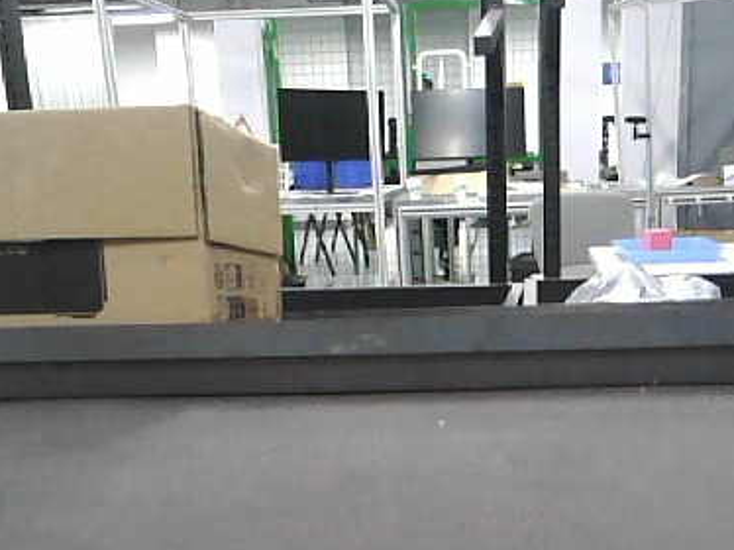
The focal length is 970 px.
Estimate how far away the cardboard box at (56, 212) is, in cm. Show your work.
Actual size ≈ 20.7 cm
Opposite edges: (55, 111), (59, 321)
Apparent size = √((59 - 55)² + (321 - 111)²) = 210 px
Depth = focal length · actual size / apparent size = 970 · 20.7 / 210 = 95.6 cm
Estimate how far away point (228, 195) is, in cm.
102.7
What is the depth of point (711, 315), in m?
0.923
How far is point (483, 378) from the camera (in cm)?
96.3
